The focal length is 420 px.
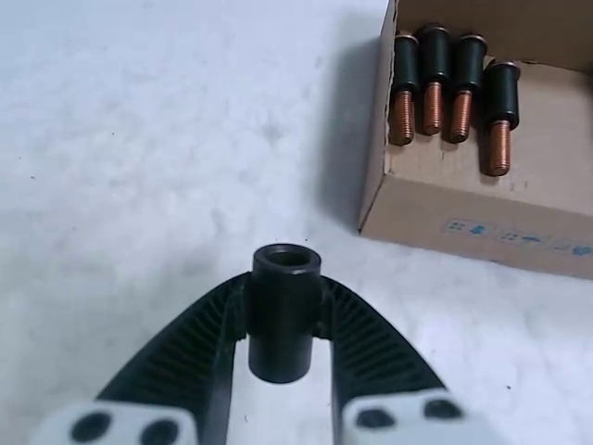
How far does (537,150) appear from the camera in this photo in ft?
0.76

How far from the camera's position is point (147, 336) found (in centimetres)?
17.7

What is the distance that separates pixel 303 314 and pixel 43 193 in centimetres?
16.2

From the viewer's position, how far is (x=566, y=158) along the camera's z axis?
0.756 feet

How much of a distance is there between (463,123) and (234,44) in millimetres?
148

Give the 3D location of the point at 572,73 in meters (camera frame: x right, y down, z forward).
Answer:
(0.165, -0.092, 0.258)

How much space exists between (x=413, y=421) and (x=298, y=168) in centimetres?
16.1

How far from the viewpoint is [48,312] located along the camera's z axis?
18.1 centimetres

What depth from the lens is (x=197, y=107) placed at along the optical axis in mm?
239

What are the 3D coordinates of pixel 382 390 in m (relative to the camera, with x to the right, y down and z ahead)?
(0.015, 0.034, 0.084)

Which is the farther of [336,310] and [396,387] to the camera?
[336,310]

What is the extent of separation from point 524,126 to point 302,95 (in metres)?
0.13

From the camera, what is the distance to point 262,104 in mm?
241

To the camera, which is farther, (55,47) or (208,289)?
(55,47)

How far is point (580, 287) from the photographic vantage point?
0.19m

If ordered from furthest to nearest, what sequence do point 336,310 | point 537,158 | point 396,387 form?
point 537,158 → point 336,310 → point 396,387

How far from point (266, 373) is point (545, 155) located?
0.641 ft

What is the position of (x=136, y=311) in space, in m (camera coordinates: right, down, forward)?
(-0.073, 0.038, 0.182)

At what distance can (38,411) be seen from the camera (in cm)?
16.2

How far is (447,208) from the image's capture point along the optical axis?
163 millimetres

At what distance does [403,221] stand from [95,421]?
13.6cm

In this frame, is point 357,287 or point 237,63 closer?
point 357,287

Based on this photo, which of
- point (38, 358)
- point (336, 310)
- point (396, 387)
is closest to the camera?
point (396, 387)
